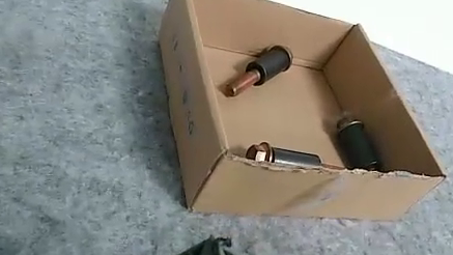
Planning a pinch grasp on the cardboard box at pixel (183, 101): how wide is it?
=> 6.2 inches
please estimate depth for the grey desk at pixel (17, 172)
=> 8.7 inches
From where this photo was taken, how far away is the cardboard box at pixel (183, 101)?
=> 10.5 inches
